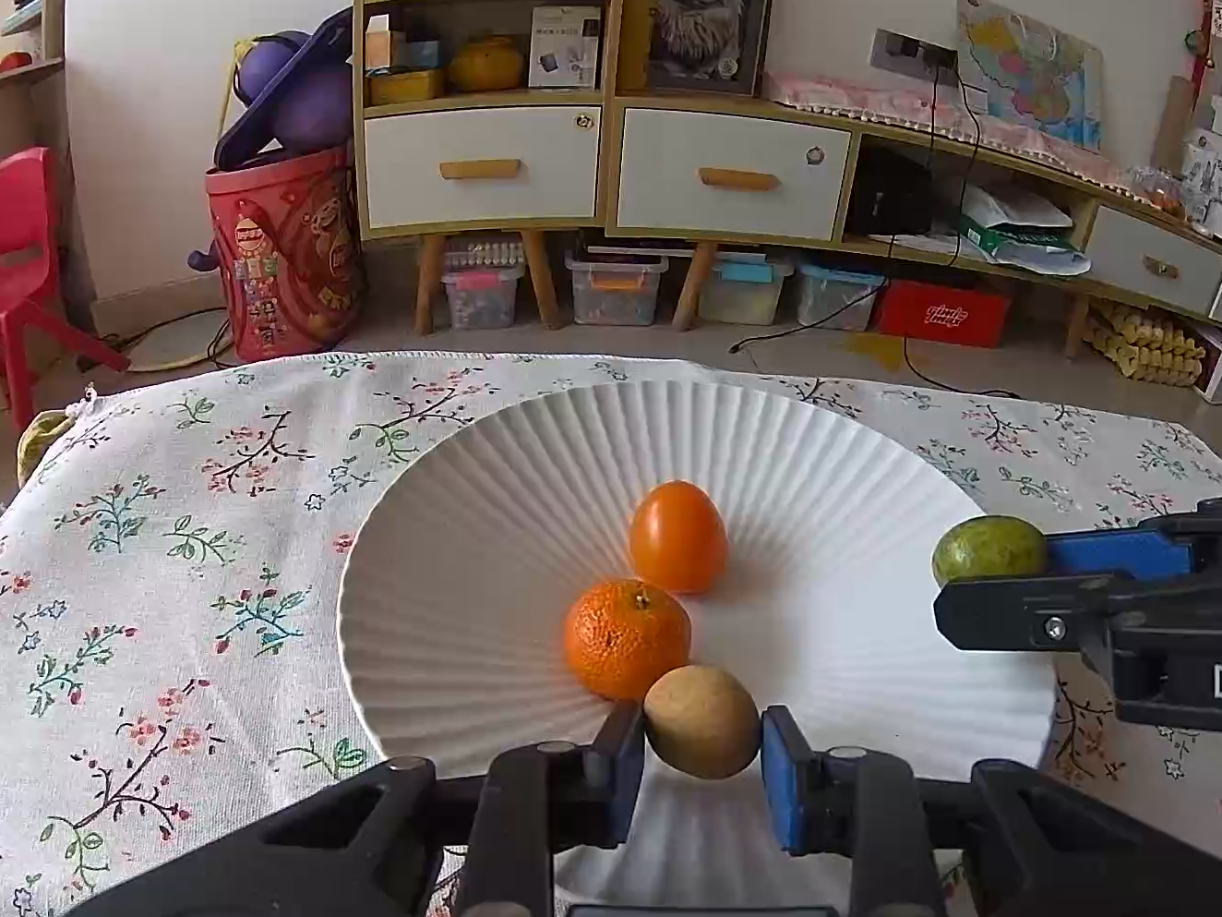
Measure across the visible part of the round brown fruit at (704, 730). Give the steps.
True size ≈ 2.6 cm
Edge pixels: (694, 664), (712, 778)
Apparent size = √((712 − 694)² + (778 − 664)²) = 115 px
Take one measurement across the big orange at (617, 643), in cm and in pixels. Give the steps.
True size ≈ 3.5 cm
Edge pixels: (577, 676), (673, 598)
Apparent size = √((673 − 577)² + (676 − 598)²) = 124 px
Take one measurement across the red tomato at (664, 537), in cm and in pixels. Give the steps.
True size ≈ 3.2 cm
Edge pixels: (629, 537), (725, 537)
Apparent size = 725 − 629 = 96 px
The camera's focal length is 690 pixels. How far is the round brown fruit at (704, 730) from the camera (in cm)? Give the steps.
Depth = focal length × true size ÷ apparent size = 690 × 2.6 ÷ 115 = 15.6 cm
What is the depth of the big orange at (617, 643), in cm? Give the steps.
Depth = focal length × true size ÷ apparent size = 690 × 3.5 ÷ 124 = 19.5 cm
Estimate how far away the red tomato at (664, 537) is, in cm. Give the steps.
Depth = focal length × true size ÷ apparent size = 690 × 3.2 ÷ 96 = 23.0 cm
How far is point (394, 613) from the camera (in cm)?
17.7
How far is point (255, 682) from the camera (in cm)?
18.7
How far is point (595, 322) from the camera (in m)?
1.14
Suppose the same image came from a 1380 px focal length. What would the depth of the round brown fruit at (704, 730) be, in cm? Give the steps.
Depth = focal length × true size ÷ apparent size = 1380 × 2.6 ÷ 115 = 31.2 cm
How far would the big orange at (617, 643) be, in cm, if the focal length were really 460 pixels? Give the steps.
Depth = focal length × true size ÷ apparent size = 460 × 3.5 ÷ 124 = 13.0 cm
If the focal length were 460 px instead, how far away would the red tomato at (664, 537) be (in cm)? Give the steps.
Depth = focal length × true size ÷ apparent size = 460 × 3.2 ÷ 96 = 15.3 cm
